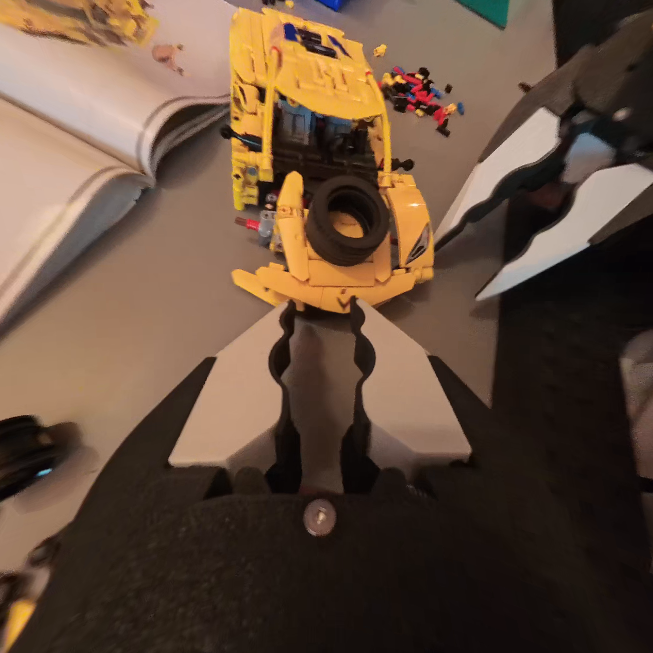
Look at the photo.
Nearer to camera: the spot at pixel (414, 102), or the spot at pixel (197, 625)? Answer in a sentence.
Weighing the spot at pixel (414, 102) against the spot at pixel (197, 625) for camera distance, the nearer is the spot at pixel (197, 625).
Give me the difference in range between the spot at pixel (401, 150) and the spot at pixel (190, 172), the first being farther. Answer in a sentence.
The depth gap between the spot at pixel (190, 172) and the farther spot at pixel (401, 150) is 7.8 cm.
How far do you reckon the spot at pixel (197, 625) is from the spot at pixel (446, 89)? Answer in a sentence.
The 3D distance between the spot at pixel (197, 625) and the spot at pixel (446, 89) comes to 49.0 cm.
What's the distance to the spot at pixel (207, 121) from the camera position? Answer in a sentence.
The spot at pixel (207, 121) lies at roughly 21.6 cm from the camera.
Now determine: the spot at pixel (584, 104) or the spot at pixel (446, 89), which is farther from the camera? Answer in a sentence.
Checking the spot at pixel (584, 104) against the spot at pixel (446, 89), the farther from the camera turns out to be the spot at pixel (446, 89).
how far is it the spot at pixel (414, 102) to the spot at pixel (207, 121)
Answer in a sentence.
The direct distance between the spot at pixel (414, 102) and the spot at pixel (207, 121) works out to 23.7 cm.
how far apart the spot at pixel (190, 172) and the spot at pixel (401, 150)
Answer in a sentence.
Measured point to point, the spot at pixel (190, 172) and the spot at pixel (401, 150) are 20.3 cm apart.
